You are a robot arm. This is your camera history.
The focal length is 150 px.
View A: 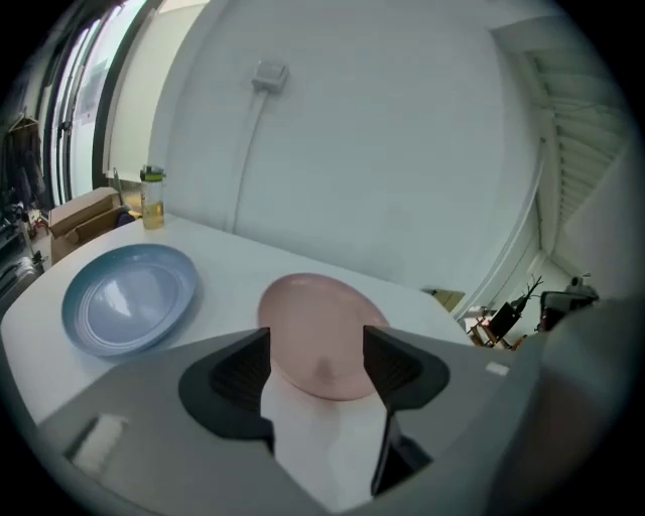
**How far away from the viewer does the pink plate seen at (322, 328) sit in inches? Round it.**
11 inches

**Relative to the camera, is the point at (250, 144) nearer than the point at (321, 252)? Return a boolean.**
true

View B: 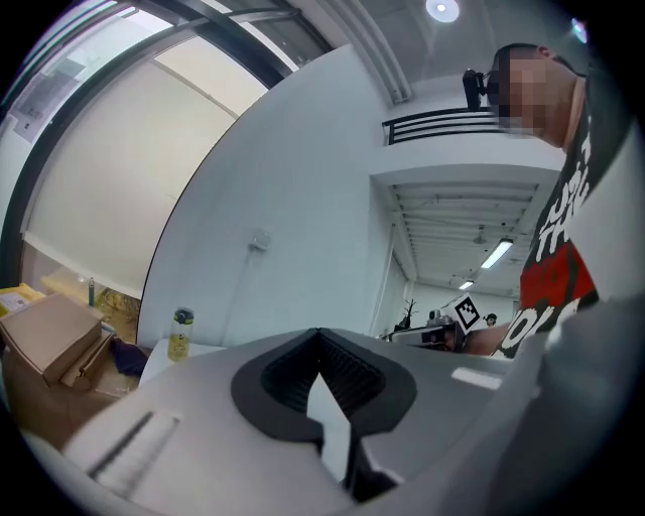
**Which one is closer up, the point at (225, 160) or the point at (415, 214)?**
the point at (225, 160)

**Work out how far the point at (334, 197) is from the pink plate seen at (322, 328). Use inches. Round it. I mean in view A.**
16 inches

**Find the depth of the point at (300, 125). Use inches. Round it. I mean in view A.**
15 inches

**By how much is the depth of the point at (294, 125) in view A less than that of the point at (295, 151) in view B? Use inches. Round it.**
15 inches

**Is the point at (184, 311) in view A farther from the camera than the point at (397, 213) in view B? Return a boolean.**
false

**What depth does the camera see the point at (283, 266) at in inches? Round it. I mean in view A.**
17 inches

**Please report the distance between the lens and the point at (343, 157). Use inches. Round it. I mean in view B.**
43 inches

